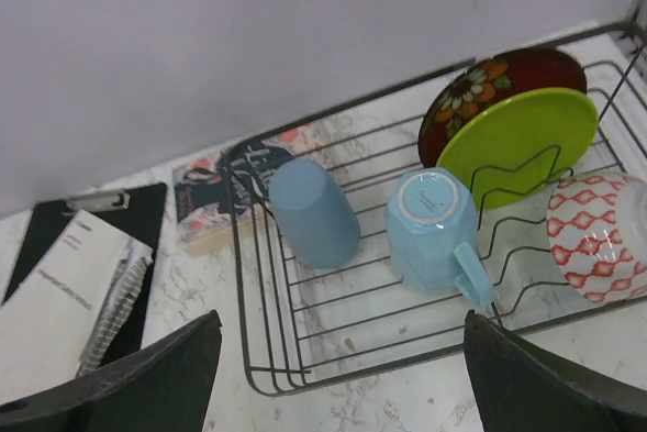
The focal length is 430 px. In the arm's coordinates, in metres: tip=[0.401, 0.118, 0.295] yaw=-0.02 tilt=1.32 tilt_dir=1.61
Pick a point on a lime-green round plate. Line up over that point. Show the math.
Lime-green round plate: at (519, 137)
Going straight down, the gripper lands at: (409, 414)
Offset right in the picture ≈ 0.118 m
Offset up in the picture ≈ 0.211 m
Picture right, in the arm's axes = (cos(yaw), sin(yaw)) = (cos(-0.02), sin(-0.02)) = (1.000, -0.020)
Picture up, in the arm's axes = (-sin(yaw), cos(yaw)) = (0.020, 1.000)
Move = offset right * picture right + offset up * picture up = 0.118 * (1.000, -0.020) + 0.211 * (0.020, 1.000) = (0.122, 0.209) m
New position = tip + move = (0.401, 0.118) + (0.122, 0.209) = (0.523, 0.327) m
Distance to move = sqrt(0.122^2 + 0.209^2) = 0.242 m
Lined up to begin with (within 0.02 m)? 0.242 >= 0.02, so no
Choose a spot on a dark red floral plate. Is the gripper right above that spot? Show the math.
Dark red floral plate: at (491, 82)
Going straight down, the gripper lands at: (409, 414)
Offset right in the picture ≈ 0.096 m
Offset up in the picture ≈ 0.241 m
Picture right, in the arm's axes = (cos(yaw), sin(yaw)) = (cos(-0.02), sin(-0.02)) = (1.000, -0.020)
Picture up, in the arm's axes = (-sin(yaw), cos(yaw)) = (0.020, 1.000)
Move = offset right * picture right + offset up * picture up = 0.096 * (1.000, -0.020) + 0.241 * (0.020, 1.000) = (0.101, 0.239) m
New position = tip + move = (0.401, 0.118) + (0.101, 0.239) = (0.502, 0.357) m
Distance to move = sqrt(0.101^2 + 0.239^2) = 0.259 m
Lined up (within 0.02 m)? 0.259 >= 0.02, so no
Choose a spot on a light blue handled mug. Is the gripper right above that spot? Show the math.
Light blue handled mug: at (436, 236)
Going straight down, the gripper lands at: (409, 414)
Offset right in the picture ≈ 0.039 m
Offset up in the picture ≈ 0.115 m
Picture right, in the arm's axes = (cos(yaw), sin(yaw)) = (cos(-0.02), sin(-0.02)) = (1.000, -0.020)
Picture up, in the arm's axes = (-sin(yaw), cos(yaw)) = (0.020, 1.000)
Move = offset right * picture right + offset up * picture up = 0.039 * (1.000, -0.020) + 0.115 * (0.020, 1.000) = (0.041, 0.114) m
New position = tip + move = (0.401, 0.118) + (0.041, 0.114) = (0.442, 0.232) m
Distance to move = sqrt(0.041^2 + 0.114^2) = 0.121 m
Lined up (within 0.02 m)? 0.121 >= 0.02, so no
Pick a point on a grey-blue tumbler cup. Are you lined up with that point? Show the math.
Grey-blue tumbler cup: at (313, 214)
Going straight down, the gripper lands at: (409, 414)
Offset right in the picture ≈ -0.061 m
Offset up in the picture ≈ 0.152 m
Picture right, in the arm's axes = (cos(yaw), sin(yaw)) = (cos(-0.02), sin(-0.02)) = (1.000, -0.020)
Picture up, in the arm's axes = (-sin(yaw), cos(yaw)) = (0.020, 1.000)
Move = offset right * picture right + offset up * picture up = -0.061 * (1.000, -0.020) + 0.152 * (0.020, 1.000) = (-0.058, 0.153) m
New position = tip + move = (0.401, 0.118) + (-0.058, 0.153) = (0.343, 0.271) m
Distance to move = sqrt((-0.058)^2 + 0.153^2) = 0.164 m
Lined up (within 0.02 m)? 0.164 >= 0.02, so no
